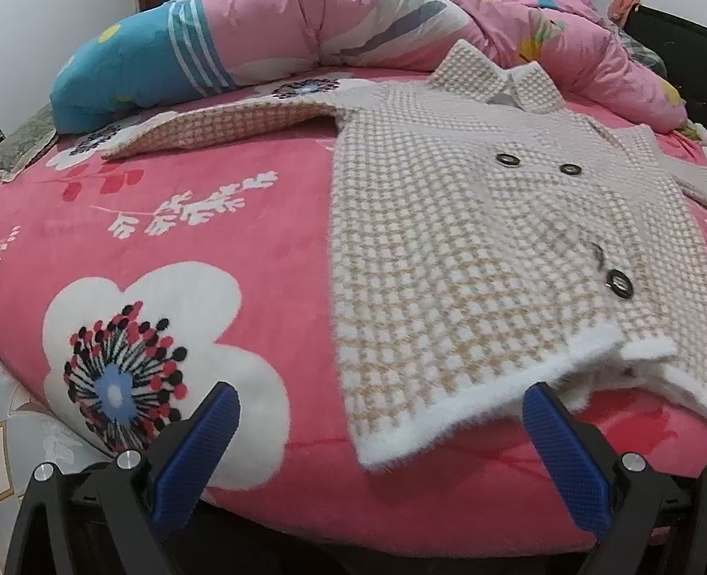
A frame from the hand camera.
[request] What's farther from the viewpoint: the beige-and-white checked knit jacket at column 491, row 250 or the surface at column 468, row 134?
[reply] the surface at column 468, row 134
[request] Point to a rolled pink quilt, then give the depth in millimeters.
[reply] column 377, row 16, 541 mm
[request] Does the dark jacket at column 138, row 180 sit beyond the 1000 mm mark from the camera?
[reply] can't see any dark jacket
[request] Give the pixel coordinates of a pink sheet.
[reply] column 149, row 227
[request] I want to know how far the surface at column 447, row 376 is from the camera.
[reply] roughly 167 mm
